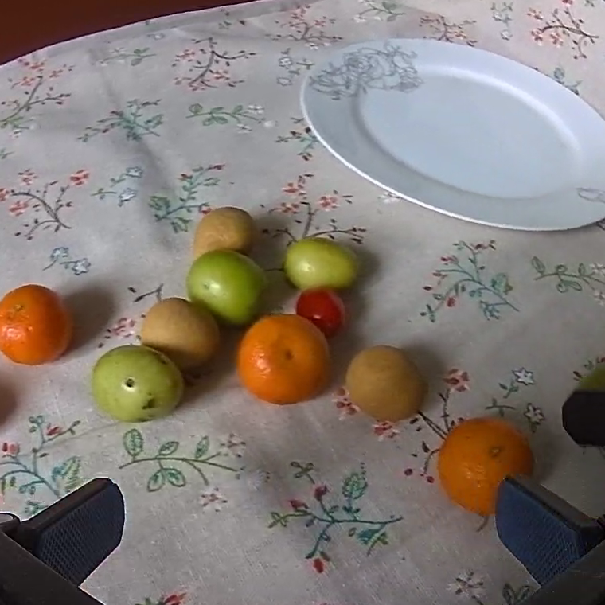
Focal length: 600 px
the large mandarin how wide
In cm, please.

3.4cm

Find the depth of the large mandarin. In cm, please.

20.7cm

